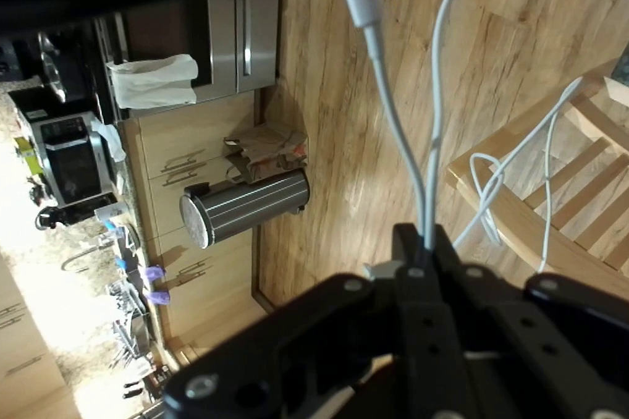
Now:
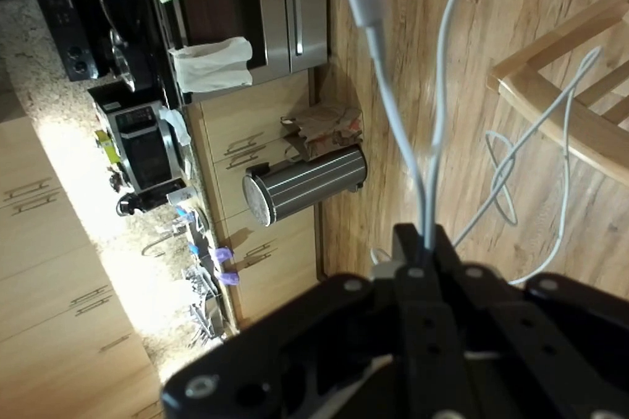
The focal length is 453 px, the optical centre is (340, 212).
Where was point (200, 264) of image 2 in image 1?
[127, 280]
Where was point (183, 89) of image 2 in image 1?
[120, 104]
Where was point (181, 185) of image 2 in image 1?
[112, 200]
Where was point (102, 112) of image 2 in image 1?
[25, 120]
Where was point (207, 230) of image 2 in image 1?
[138, 248]
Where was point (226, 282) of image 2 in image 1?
[155, 301]
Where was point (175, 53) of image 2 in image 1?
[114, 68]
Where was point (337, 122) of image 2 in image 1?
[282, 145]
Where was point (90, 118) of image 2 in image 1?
[9, 123]
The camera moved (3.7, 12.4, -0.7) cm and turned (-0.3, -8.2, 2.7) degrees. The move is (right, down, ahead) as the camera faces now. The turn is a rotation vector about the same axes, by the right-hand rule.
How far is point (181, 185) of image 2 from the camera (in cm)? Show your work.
Same point in image 1: (112, 200)
Lens distortion: small
Corrected for the turn = (112, 200) rotated by (0.3, 8.2, -2.7) degrees = (188, 207)
Disparity in y = 207 - 185 = 22 px
Pixels from centre = 207 - 212 = -5 px
Depth = (focal length · move down - pixels from centre · move ahead) / disparity = (453 · 12.4 - (-5) · (-0.7)) / 22 = (5617.2 - 3.5) / 22 = 5613.7 / 22 = 255.2 cm
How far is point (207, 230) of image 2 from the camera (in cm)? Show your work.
Same point in image 1: (138, 248)
Lens distortion: small
Corrected for the turn = (138, 248) rotated by (0.3, 8.2, -2.7) degrees = (213, 251)
Disparity in y = 251 - 230 = 21 px
Pixels from centre = 251 - 212 = 39 px
Depth = (focal length · move down - pixels from centre · move ahead) / disparity = (453 · 12.4 - 39 · (-0.7)) / 21 = (5617.2 - (-27.3)) / 21 = 5644.5 / 21 = 268.8 cm
